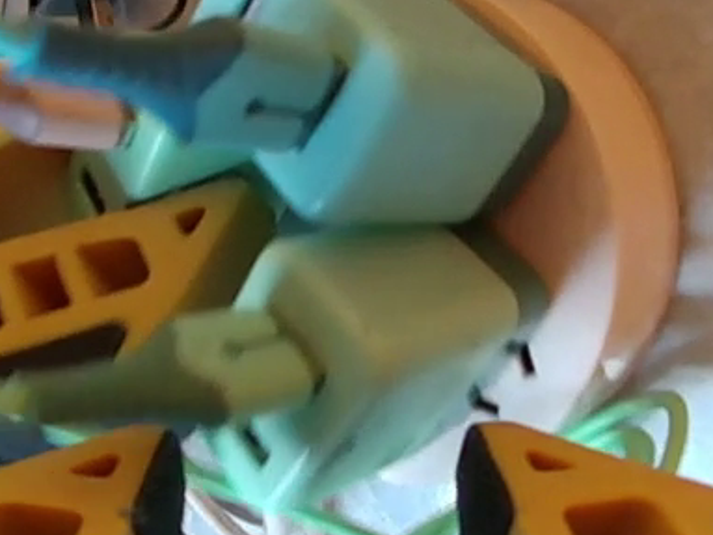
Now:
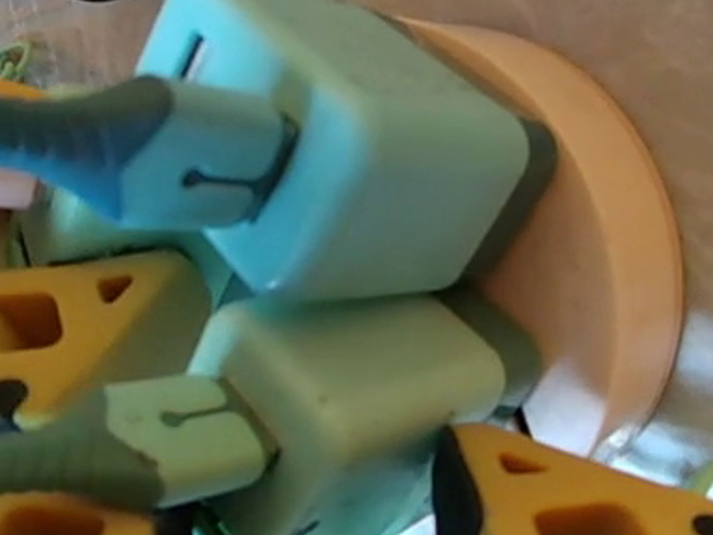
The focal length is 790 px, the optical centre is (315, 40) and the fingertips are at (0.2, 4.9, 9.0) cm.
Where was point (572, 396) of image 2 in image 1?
[575, 327]
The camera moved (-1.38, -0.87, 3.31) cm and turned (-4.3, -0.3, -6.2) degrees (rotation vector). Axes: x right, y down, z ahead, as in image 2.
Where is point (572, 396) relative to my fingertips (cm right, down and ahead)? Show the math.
Match in image 1: (575, 327)
Lens distortion: too large to triangulate
Depth ≈ 10.2 cm
Right of the camera ≈ 3.8 cm
Down from the camera ≈ 5.2 cm
Offset = (right, down, depth) - fingertips = (3.8, 5.2, 10.2) - (0.2, 4.9, 9.0) = (3.6, 0.3, 1.2) cm
Between the fingers? maybe
